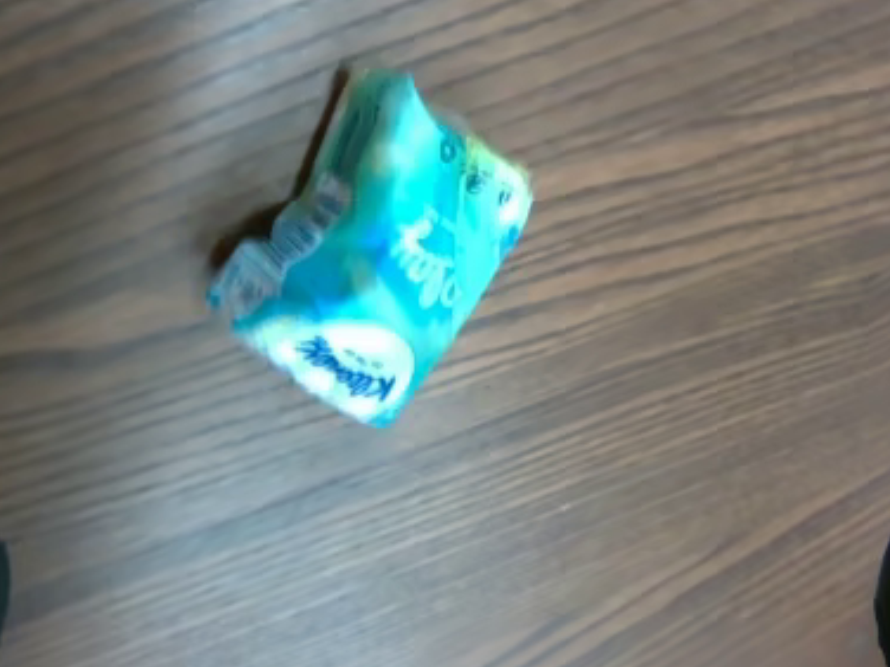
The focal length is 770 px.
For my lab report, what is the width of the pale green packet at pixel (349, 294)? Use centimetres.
Probably around 4.8 centimetres.

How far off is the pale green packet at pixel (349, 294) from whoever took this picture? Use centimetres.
Close to 16.2 centimetres.

